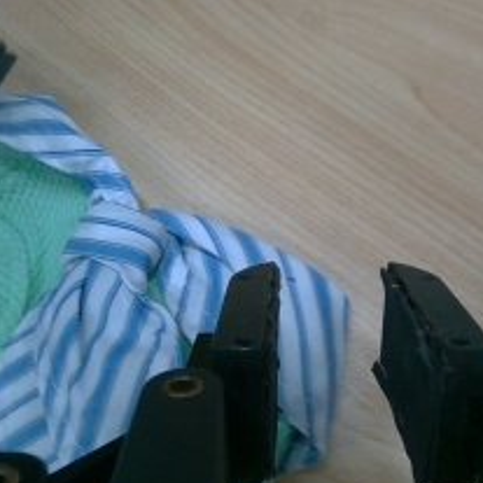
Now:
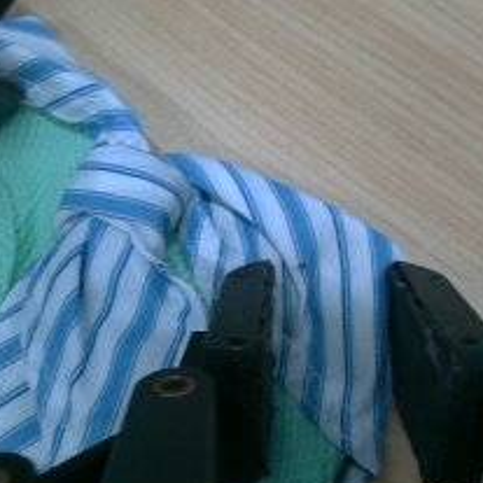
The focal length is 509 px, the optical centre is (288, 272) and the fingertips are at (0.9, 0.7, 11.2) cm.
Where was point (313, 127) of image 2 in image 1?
[263, 189]
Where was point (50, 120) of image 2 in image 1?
[58, 178]
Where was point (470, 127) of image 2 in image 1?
[387, 186]
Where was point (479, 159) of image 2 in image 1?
[394, 212]
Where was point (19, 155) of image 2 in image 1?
[32, 209]
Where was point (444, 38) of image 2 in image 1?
[368, 116]
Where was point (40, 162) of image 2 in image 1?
[48, 214]
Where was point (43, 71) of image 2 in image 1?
[50, 131]
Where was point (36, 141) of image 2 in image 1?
[46, 198]
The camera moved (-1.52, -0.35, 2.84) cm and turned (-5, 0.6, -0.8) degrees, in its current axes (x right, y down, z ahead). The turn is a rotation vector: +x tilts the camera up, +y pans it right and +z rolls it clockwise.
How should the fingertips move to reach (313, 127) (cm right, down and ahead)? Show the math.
Match in image 1: (263, 189)
Lens distortion: small
Without the rotation = (263, 189) rotated by (5, -0.6, 0.8) degrees = (259, 142)
Shift in x = 259 − 313 = -54 px
Pixels from centre = 259 − 288 = -29 px
Depth = (focal length × move right − pixels from centre × move ahead) / shift = (509 × (-1.52) − (-29) × 2.84) / (-54) = (-773.68 − (-82.36)) / (-54) = -691.32 / (-54) = 12.8 cm
Right of the camera = (x − centre x) × depth / focal length = (313 − 288) × 12.8 / 509 = 0.6 cm
Down from the camera = (y − centre y) × depth / focal length = (127 − 272) × 12.8 / 509 = -3.6 cm
From the fingertips = (right, down, depth) − fingertips = (0.6, -3.6, 12.8) − (0.9, 0.7, 11.2) = (-0.3, -4.3, 1.6) cm
Would the fingertips close on that exact spot? no
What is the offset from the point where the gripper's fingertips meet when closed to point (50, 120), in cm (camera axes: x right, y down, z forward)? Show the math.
Match in image 1: (58, 178)
Lens distortion: small
Without the rotation = (58, 178) rotated by (5, -0.6, 0.8) degrees = (48, 127)
Shift in y = 127 − 120 = 7 px, too small to triangulate
Estimated depth ≈ 12.4 cm
Right of the camera = (x − centre x) × depth / focal length = (50 − 288) × 12.4 / 509 = -5.8 cm
Down from the camera = (y − centre y) × depth / focal length = (120 − 272) × 12.4 / 509 = -3.7 cm
From the fingertips = (right, down, depth) − fingertips = (-5.8, -3.7, 12.4) − (0.9, 0.7, 11.2) = (-6.7, -4.4, 1.2) cm
Would the fingertips close on that exact spot? no
